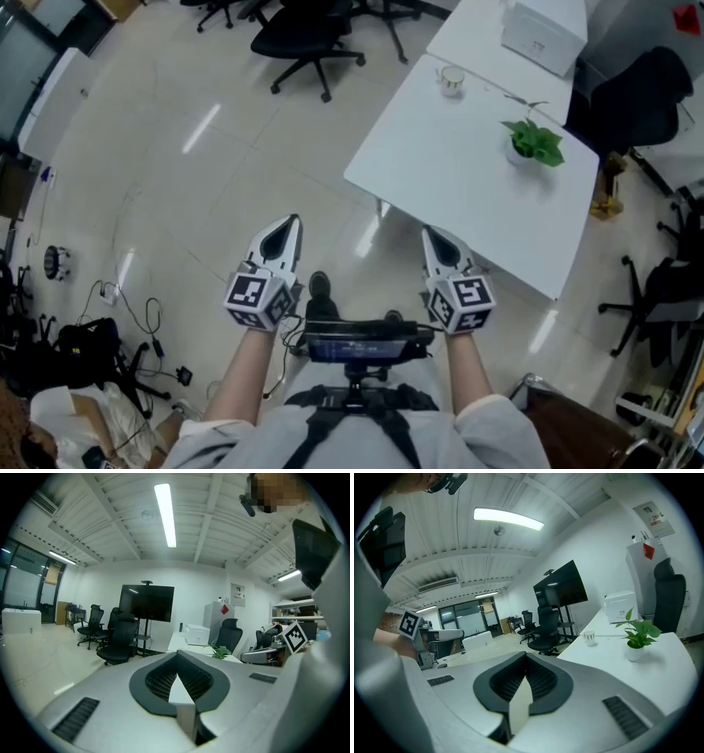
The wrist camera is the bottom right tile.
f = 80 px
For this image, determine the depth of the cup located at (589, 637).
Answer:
The distance between the lens and the cup located at (589, 637) is 18.9 in.
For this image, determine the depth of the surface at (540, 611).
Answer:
The distance between the lens and the surface at (540, 611) is 76.1 in.
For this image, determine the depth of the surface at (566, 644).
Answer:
The distance between the lens and the surface at (566, 644) is 74.3 in.
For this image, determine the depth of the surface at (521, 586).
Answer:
The distance between the lens and the surface at (521, 586) is 137.7 in.
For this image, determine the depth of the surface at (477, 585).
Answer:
The distance between the lens and the surface at (477, 585) is 123.1 in.
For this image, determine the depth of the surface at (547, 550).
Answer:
The distance between the lens and the surface at (547, 550) is 76.6 in.
